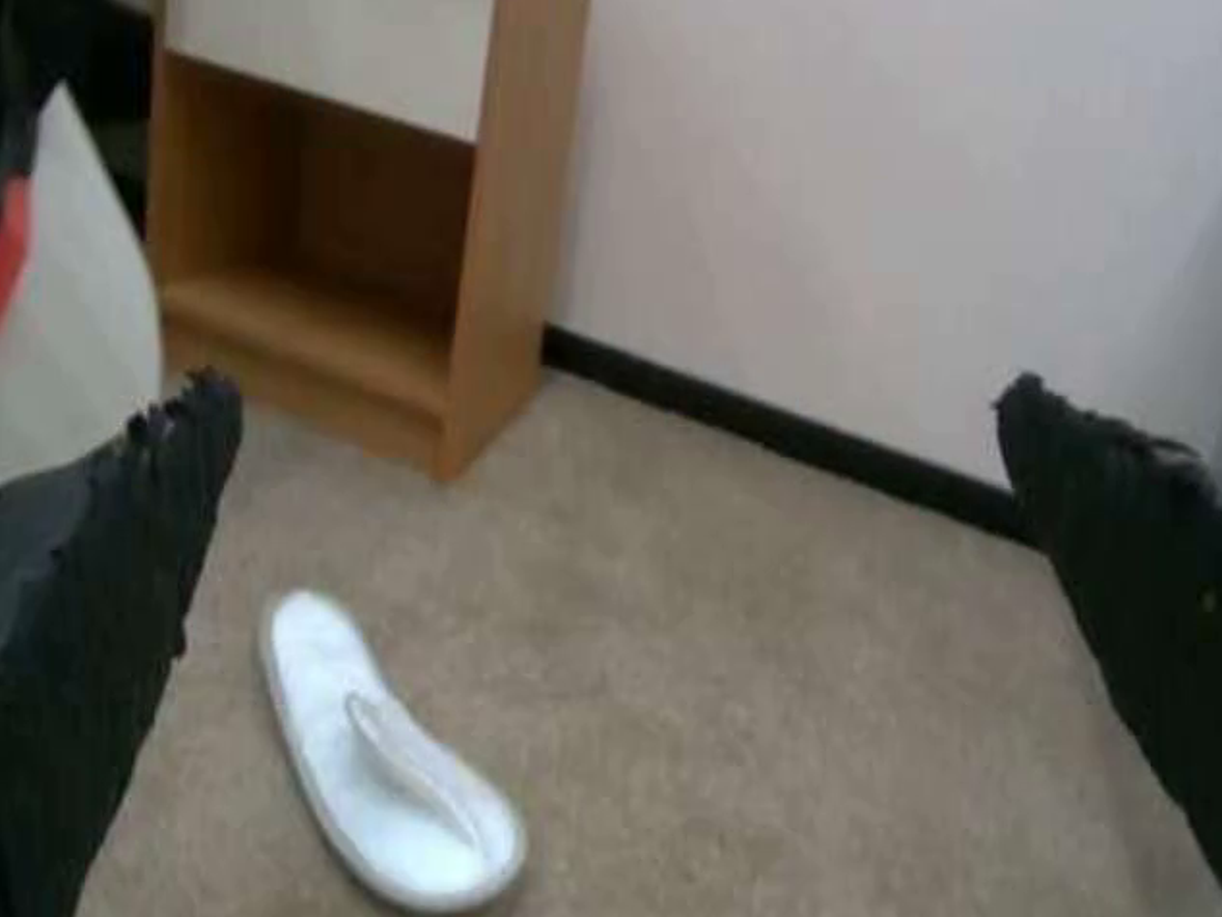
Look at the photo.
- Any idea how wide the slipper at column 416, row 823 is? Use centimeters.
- About 8.6 centimeters
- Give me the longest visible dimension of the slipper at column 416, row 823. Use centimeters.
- About 23.6 centimeters
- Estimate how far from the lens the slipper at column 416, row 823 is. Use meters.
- About 0.580 meters
